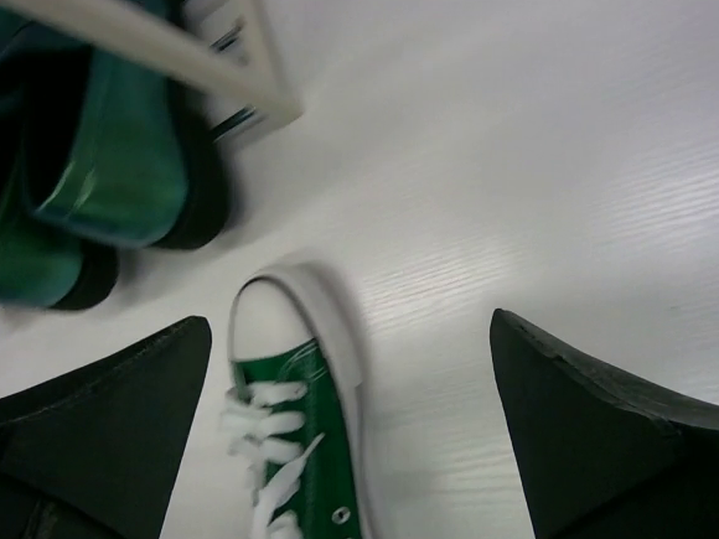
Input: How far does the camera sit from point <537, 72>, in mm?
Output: approx. 265 millimeters
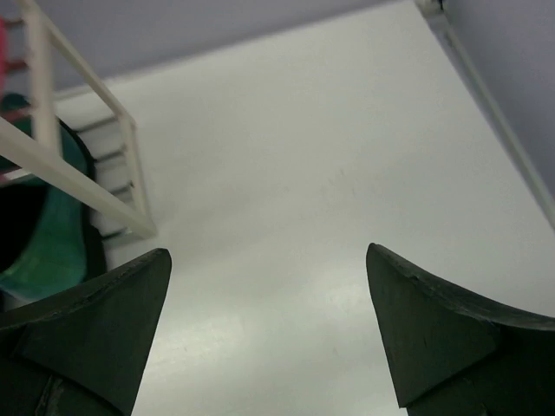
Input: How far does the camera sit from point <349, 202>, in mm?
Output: approx. 426 millimeters
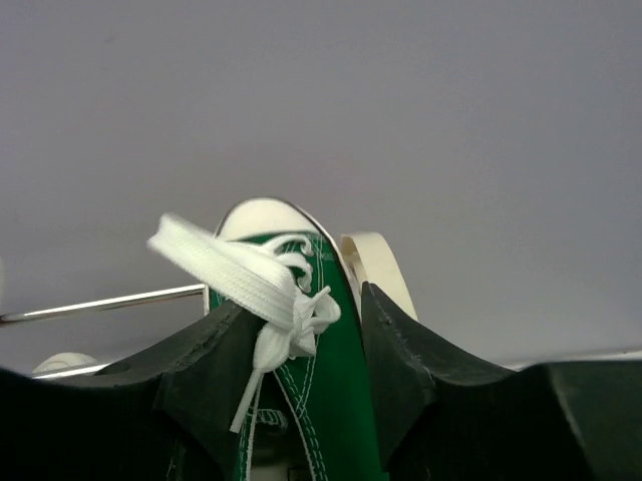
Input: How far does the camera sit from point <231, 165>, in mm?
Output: approx. 356 millimeters
